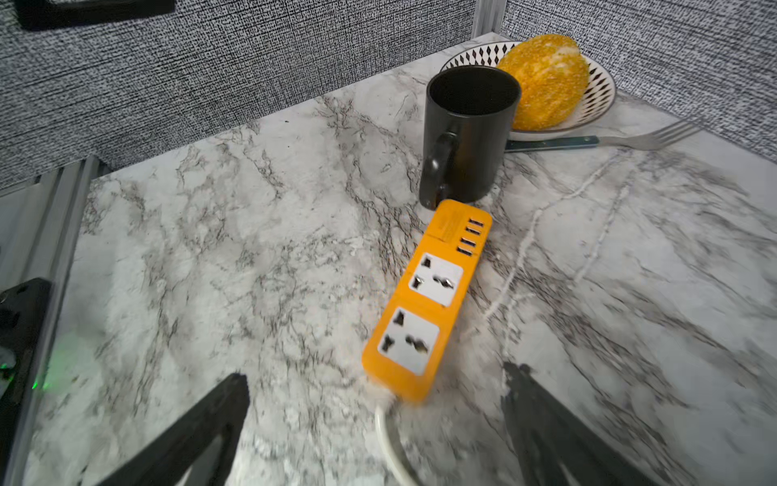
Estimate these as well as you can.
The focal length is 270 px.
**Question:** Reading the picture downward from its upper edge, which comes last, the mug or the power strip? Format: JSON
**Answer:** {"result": "the power strip"}

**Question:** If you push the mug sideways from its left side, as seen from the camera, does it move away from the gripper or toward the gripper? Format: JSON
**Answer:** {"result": "away from the gripper"}

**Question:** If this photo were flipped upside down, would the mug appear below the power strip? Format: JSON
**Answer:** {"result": "yes"}

